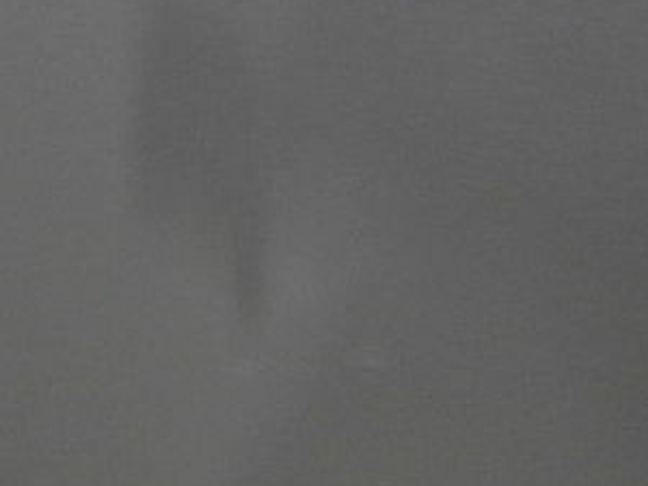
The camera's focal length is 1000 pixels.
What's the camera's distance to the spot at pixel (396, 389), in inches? Roughly 10.0 in.
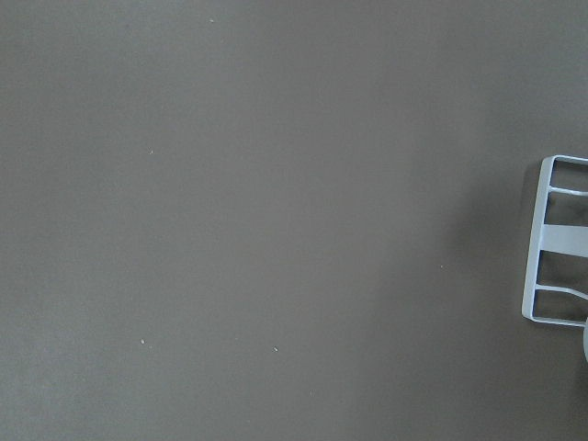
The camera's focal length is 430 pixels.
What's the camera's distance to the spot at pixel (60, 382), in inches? Roughly 13.7 in.
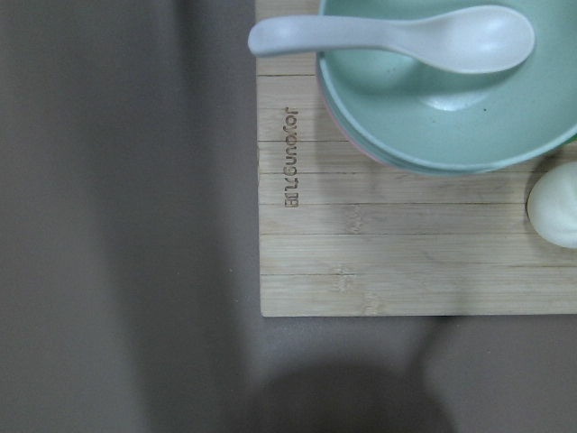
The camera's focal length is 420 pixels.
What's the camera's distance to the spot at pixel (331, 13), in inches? Roughly 8.0 in.
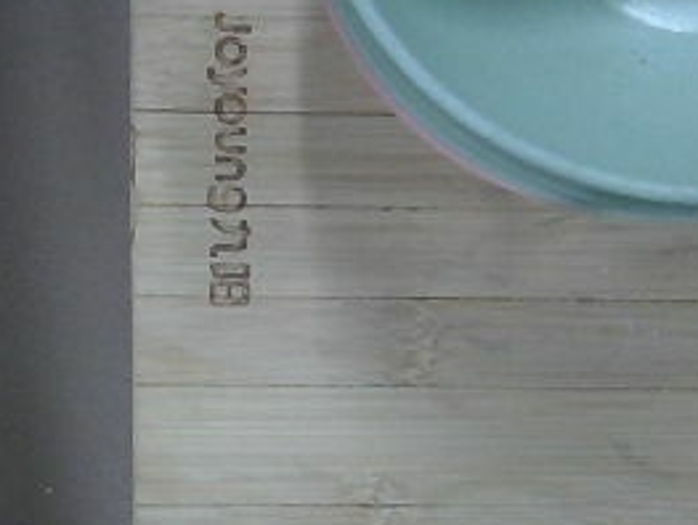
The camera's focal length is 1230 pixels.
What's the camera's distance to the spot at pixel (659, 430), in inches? Roughly 12.4 in.
